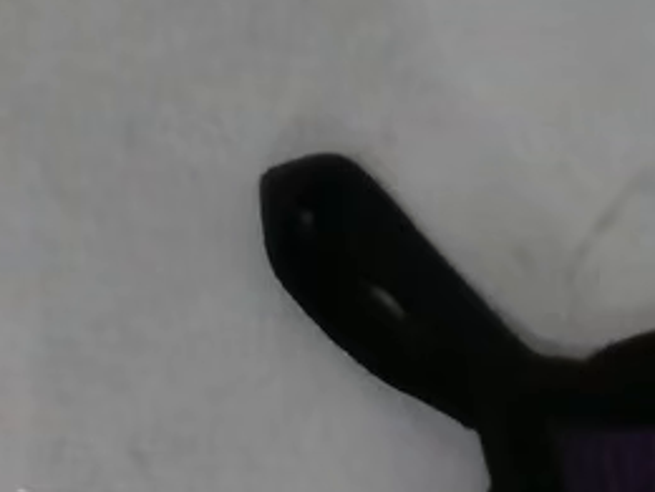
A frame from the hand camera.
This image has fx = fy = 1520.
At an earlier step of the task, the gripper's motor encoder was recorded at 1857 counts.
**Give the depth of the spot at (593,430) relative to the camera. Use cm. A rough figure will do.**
19 cm

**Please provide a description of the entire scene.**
A dark, rounded, elongated shape extends diagonally from the lower right toward the centre of a plain, pale grey background. It joins a larger dark area at the lower right, where a dim purple patch is visible in the corner. The image is rather blurry, and little else can be discerned.

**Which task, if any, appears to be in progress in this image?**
No specific task can be determined from this image, as no clear handling of an identifiable object is visible.

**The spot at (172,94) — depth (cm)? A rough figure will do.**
20 cm

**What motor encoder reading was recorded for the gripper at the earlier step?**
The recorded motor encoder reading was 1857 counts.

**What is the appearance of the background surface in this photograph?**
The background is a plain, pale grey surface with faint, blurry markings.

